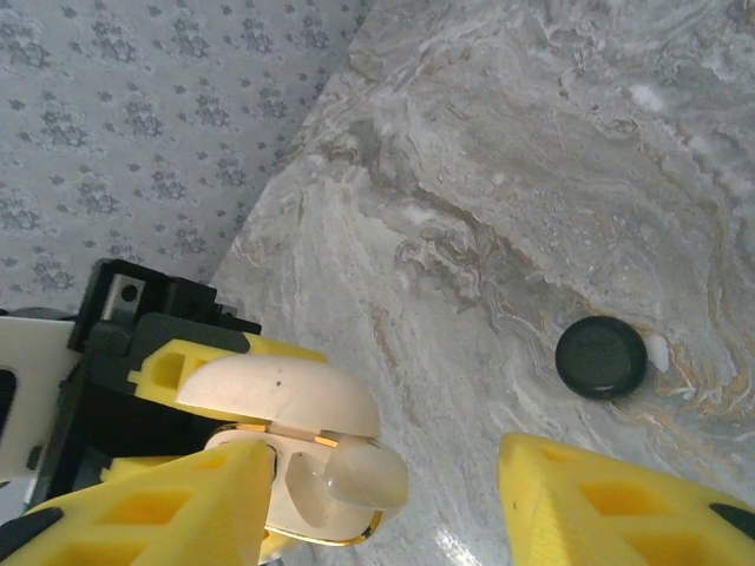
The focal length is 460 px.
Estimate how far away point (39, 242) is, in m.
0.56
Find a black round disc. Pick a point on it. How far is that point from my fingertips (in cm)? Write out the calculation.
Where the fingertips would meet: pixel (384, 457), depth ≈ 9.4 cm
Black round disc: pixel (602, 353), depth ≈ 25.7 cm
Forward = object depth - fingertip depth = 25.7 - 9.4 = 16.3 cm
Right of the fingertips ≈ 12.4 cm
Down from the fingertips ≈ 0.4 cm
Distance = sqrt(forward^2 + right^2 + down^2) = sqrt(16.3^2 + 12.4^2 + 0.4^2) = 20.5 cm
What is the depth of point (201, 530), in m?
0.06
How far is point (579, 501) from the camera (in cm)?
6.4
